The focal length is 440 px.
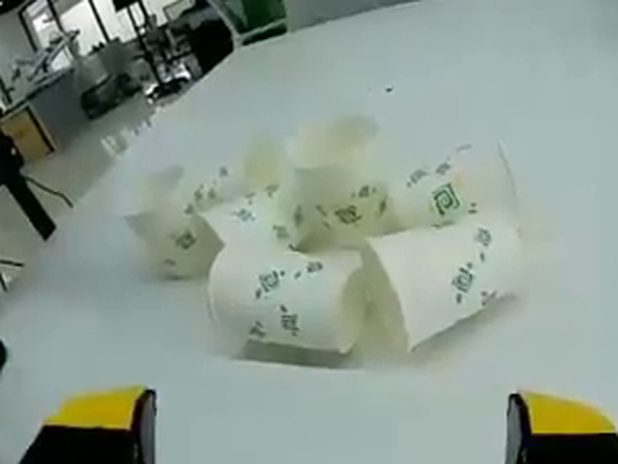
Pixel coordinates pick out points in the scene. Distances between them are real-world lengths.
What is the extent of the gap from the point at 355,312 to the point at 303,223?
110 mm

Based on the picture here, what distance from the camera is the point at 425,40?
2.301 feet

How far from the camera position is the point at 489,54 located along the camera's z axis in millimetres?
566

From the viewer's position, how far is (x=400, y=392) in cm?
23.4

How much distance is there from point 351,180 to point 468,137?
0.600 ft

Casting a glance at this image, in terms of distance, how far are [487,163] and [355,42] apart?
65.4cm

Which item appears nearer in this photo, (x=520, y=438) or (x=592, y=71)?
(x=520, y=438)

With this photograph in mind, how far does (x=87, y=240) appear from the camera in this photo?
0.533m

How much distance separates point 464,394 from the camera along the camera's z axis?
0.218 meters

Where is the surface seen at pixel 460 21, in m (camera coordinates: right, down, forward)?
(0.300, -0.412, 0.746)

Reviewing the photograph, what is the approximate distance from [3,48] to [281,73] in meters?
6.076

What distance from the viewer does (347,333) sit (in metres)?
0.253

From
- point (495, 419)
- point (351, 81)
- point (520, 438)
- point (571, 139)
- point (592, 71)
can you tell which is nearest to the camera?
point (520, 438)

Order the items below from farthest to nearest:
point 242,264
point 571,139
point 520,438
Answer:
point 571,139 → point 242,264 → point 520,438

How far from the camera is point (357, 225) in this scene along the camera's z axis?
32.8cm

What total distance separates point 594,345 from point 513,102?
326mm

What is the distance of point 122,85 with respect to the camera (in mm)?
4767

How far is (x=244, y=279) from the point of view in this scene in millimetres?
263

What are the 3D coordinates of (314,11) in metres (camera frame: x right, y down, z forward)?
(0.010, -0.607, 1.086)

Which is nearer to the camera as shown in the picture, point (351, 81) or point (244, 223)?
point (244, 223)

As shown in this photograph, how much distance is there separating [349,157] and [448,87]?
30.0cm

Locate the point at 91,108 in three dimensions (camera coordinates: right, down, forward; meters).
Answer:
(-2.653, -1.429, 4.619)

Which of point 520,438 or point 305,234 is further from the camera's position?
point 305,234
